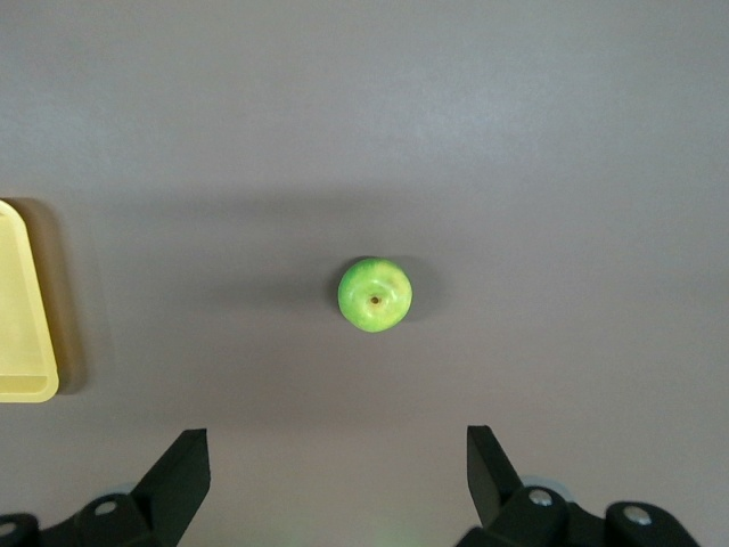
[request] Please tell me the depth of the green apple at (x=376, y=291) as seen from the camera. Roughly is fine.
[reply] 47 centimetres
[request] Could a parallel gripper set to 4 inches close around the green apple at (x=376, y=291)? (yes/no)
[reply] yes
